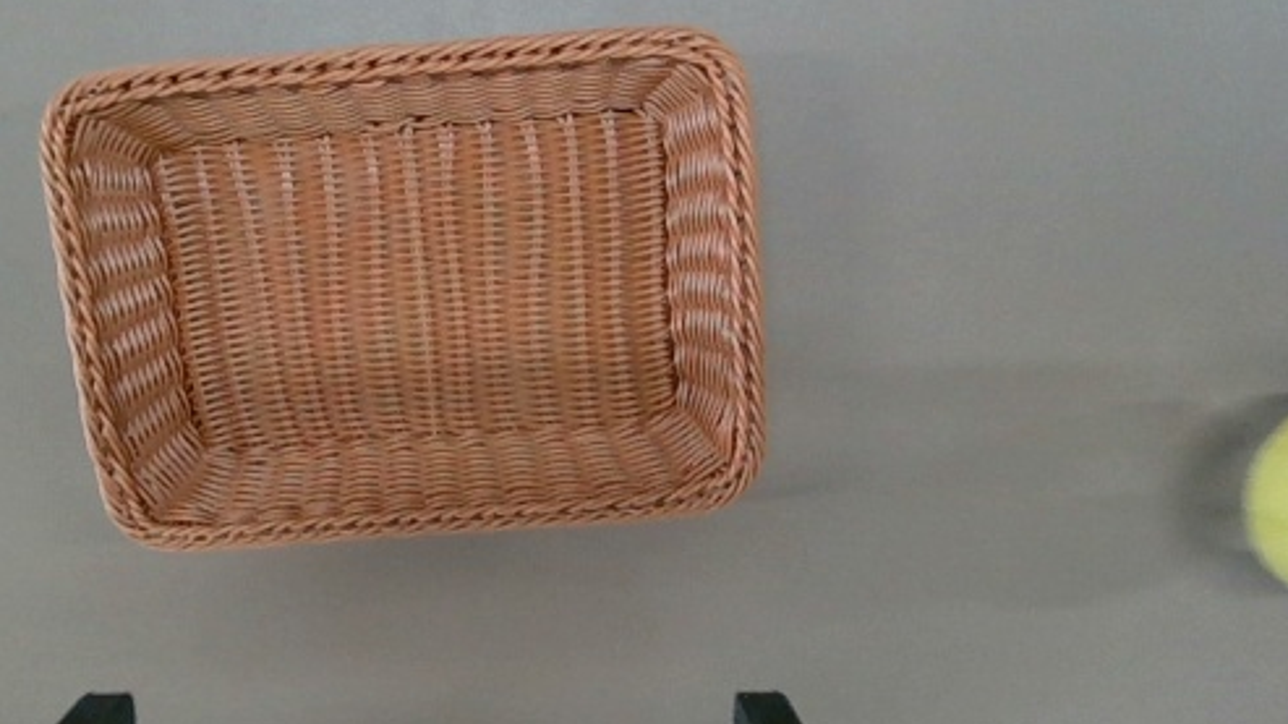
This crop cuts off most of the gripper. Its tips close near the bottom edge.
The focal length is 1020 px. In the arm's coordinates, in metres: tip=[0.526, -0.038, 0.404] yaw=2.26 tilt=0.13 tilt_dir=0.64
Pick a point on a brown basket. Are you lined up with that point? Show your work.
Brown basket: at (403, 291)
Going straight down, the gripper lands at: (487, 288)
Error right in the picture ≈ -0.045 m
Error up in the picture ≈ -0.001 m
Picture right, in the arm's axes = (cos(yaw), sin(yaw)) = (cos(2.26), sin(2.26)) = (-0.636, 0.772)
Picture up, in the arm's axes = (-sin(yaw), cos(yaw)) = (-0.772, -0.636)
Move = error right × picture right + error up × picture up = -0.045 × (-0.636, 0.772) + (-0.001) × (-0.772, -0.636) = (0.029, -0.034) m
Target = tip + move = (0.526, -0.038) + (0.029, -0.034) = (0.555, -0.072) m
Distance to move = √(0.029² + (-0.034)²) = 0.045 m
Lined up (within 0.02 m)? 0.045 ≥ 0.02, so no
